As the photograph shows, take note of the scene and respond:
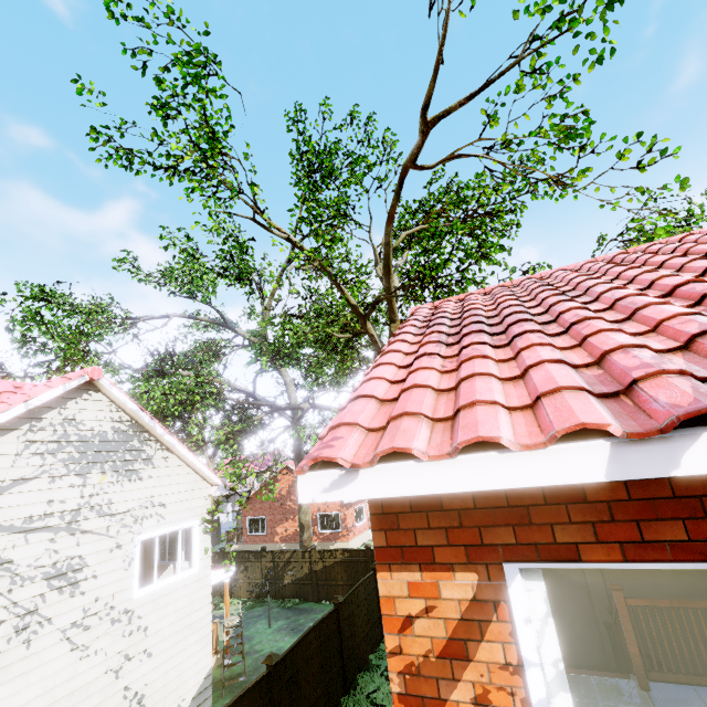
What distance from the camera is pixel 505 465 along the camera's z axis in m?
2.14

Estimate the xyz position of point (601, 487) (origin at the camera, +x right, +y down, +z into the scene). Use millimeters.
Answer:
(1706, 923, 2432)

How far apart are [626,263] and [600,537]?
17.0 ft

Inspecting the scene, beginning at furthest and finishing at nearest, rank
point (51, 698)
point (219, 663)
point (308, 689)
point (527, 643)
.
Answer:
point (219, 663) → point (308, 689) → point (51, 698) → point (527, 643)

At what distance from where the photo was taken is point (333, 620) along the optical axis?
35.4 feet

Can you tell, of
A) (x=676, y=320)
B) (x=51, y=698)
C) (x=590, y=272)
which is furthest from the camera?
(x=51, y=698)

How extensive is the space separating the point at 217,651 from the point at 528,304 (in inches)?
641

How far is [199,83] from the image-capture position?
7.90 m

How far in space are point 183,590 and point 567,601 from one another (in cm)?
963

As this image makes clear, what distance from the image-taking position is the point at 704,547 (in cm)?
217

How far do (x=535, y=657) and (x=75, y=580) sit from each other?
944cm

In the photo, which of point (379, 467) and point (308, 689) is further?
point (308, 689)

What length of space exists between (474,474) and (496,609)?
45.5 inches

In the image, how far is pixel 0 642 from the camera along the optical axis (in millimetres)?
6457

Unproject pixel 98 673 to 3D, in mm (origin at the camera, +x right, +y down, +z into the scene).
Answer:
(-5540, 6958, 7691)

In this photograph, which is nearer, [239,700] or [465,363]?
[465,363]

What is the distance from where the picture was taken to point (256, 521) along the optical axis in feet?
98.3

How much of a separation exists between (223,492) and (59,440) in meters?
5.04

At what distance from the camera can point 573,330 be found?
3.51 meters

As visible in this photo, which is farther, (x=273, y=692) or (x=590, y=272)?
(x=273, y=692)

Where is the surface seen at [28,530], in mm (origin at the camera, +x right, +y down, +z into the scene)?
(-6582, 3587, 7152)

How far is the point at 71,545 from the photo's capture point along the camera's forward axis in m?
7.74

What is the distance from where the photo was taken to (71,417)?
27.1 ft
